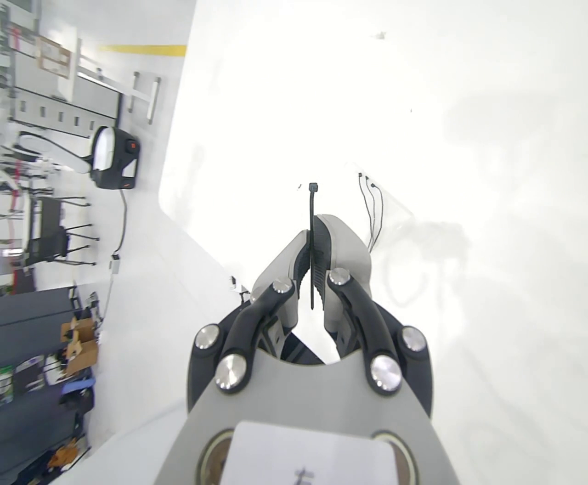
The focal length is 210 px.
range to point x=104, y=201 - 308cm.
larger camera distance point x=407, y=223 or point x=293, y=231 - Point x=293, y=231.
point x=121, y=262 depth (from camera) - 277cm.
